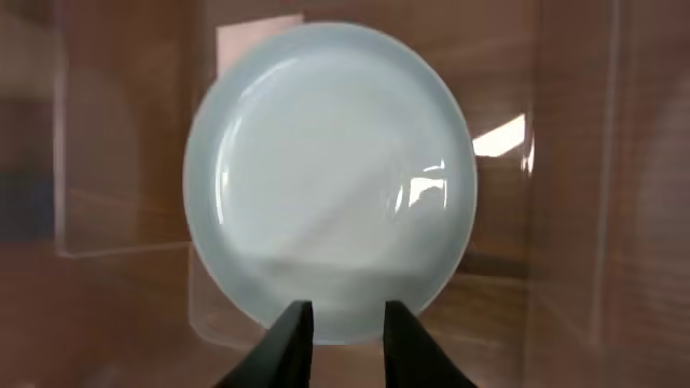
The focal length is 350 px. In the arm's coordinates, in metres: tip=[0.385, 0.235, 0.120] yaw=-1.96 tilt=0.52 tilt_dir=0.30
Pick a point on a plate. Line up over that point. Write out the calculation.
Plate: at (328, 171)
Where the gripper would land: (408, 250)
Error right in the image: about -0.049 m
Error up in the image: about 0.044 m
Image right, in the arm's axes = (cos(yaw), sin(yaw)) = (cos(-1.96), sin(-1.96)) = (-0.379, -0.925)
Image up, in the arm's axes = (-sin(yaw), cos(yaw)) = (0.925, -0.379)
Move = error right * image right + error up * image up = -0.049 * (-0.379, -0.925) + 0.044 * (0.925, -0.379) = (0.059, 0.029) m
New position = tip + move = (0.385, 0.235) + (0.059, 0.029) = (0.444, 0.264) m
Distance to move = sqrt(0.059^2 + 0.029^2) = 0.066 m
Lined up already (within 0.02 m)? 0.066 >= 0.02, so no
